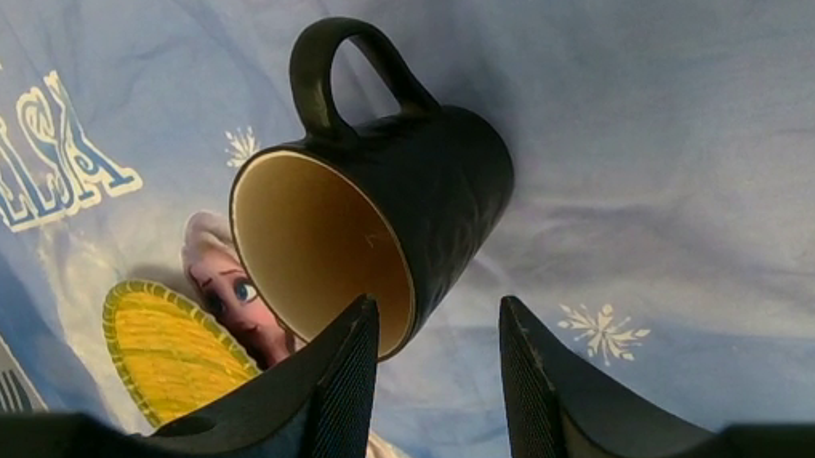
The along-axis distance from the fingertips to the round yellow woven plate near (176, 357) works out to 119 millimetres.
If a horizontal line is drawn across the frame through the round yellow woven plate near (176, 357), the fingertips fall above it.
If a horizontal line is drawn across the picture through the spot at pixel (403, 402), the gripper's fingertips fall above it.
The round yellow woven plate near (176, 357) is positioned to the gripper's left.
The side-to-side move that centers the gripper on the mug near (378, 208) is 15 millimetres left.
